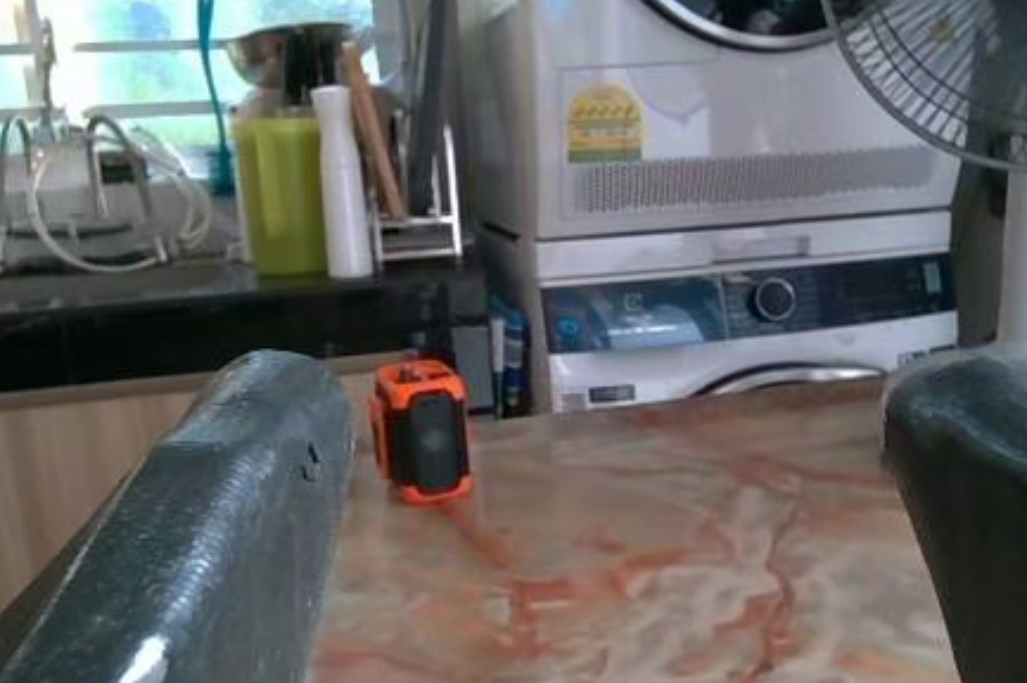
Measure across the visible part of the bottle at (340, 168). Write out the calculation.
Actual size ≈ 23.0 cm
Endpoints: (333, 85), (351, 278)
Size in the image = √((351 - 333)² + (278 - 85)²) = 194 px
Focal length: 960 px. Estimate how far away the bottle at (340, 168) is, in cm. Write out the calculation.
Distance from the camera = focal length · actual size / size in the image = 960 · 23.0 / 194 = 113.8 cm
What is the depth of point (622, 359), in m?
1.123
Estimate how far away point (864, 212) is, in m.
1.157
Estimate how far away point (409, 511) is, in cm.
70.0
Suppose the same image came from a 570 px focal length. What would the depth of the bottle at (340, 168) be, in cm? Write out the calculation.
Distance from the camera = focal length · actual size / size in the image = 570 · 23.0 / 194 = 67.6 cm
